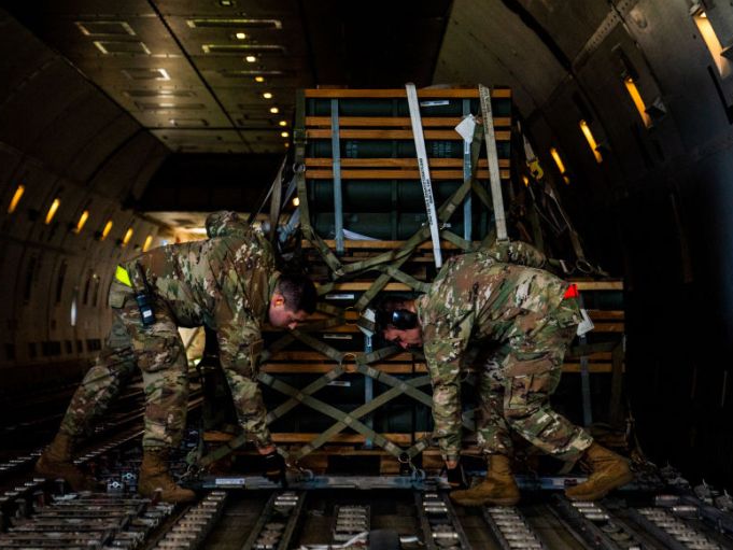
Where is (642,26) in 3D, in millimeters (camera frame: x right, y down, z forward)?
(2261, -2041, 8398)

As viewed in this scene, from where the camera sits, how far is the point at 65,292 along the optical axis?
20.2 meters

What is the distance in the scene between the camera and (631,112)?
983 cm

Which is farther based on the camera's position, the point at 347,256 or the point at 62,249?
the point at 62,249

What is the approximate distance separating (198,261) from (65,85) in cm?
927

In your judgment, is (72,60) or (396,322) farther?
(72,60)

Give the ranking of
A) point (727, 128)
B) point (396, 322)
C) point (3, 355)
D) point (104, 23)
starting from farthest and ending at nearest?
1. point (3, 355)
2. point (104, 23)
3. point (727, 128)
4. point (396, 322)

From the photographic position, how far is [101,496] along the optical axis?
6.81 metres

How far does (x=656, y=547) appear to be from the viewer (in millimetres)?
5513

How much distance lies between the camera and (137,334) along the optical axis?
6.82 m

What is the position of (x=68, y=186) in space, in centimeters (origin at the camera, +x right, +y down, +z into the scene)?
(-536, -159, 1805)

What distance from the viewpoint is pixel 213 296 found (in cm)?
665

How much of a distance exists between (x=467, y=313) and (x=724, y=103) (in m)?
2.82

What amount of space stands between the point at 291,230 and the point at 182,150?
14.9 m

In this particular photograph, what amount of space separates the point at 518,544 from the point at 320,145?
364 centimetres

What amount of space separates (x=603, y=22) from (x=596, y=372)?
3.35 meters

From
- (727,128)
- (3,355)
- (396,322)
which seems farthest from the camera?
(3,355)

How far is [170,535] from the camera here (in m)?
5.60

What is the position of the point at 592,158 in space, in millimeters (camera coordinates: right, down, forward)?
(2645, -1360, 11941)

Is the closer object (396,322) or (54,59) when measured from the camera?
(396,322)

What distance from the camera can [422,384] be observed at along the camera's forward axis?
728cm

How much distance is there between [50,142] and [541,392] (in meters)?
11.6

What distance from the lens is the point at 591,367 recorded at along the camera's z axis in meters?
7.53
